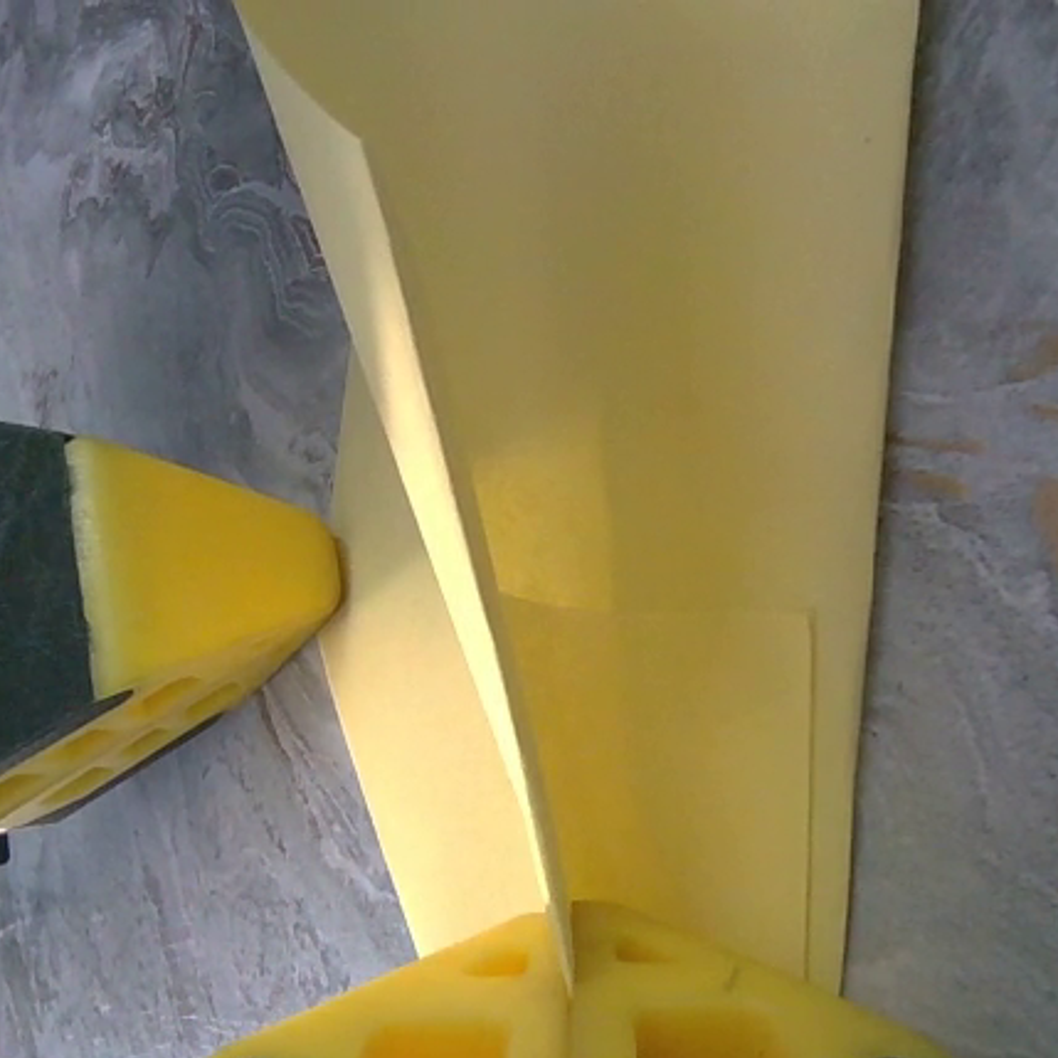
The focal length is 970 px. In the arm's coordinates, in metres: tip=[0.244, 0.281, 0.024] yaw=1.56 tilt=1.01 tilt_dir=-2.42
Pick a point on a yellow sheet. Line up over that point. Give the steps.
Yellow sheet: at (602, 215)
Spot straight below the gripper: (638, 948)
Offset right in the image ≈ 0.004 m
Offset up in the image ≈ 0.082 m
Image right, in the arm's axes = (cos(yaw), sin(yaw)) = (cos(1.56), sin(1.56)) = (0.011, 1.000)
Image up, in the arm's axes = (-sin(yaw), cos(yaw)) = (-1.000, 0.011)
Move = offset right * image right + offset up * image up = 0.004 * (0.011, 1.000) + 0.082 * (-1.000, 0.011) = (-0.082, 0.005) m
New position = tip + move = (0.244, 0.281) + (-0.082, 0.005) = (0.162, 0.286) m
Length of the move = sqrt((-0.082)^2 + 0.005^2) = 0.082 m
Lined up to begin with (within 0.02 m)? 0.082 >= 0.02, so no
